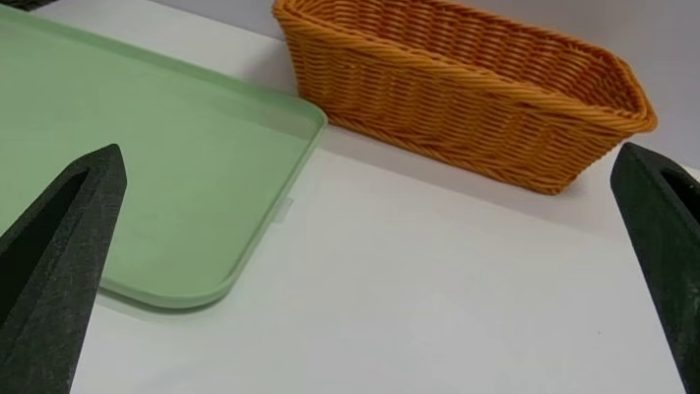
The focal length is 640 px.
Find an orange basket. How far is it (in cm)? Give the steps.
Location: (475, 88)
Endpoints: (285, 35), (628, 136)
Size in the image = √((628 - 285)² + (136 - 35)²) = 358 px
True size ≈ 25.5 cm
Depth = focal length · true size / size in the image = 640 · 25.5 / 358 = 45.6 cm
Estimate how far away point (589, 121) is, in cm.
43.8
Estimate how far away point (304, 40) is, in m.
0.473
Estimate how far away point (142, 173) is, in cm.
40.3
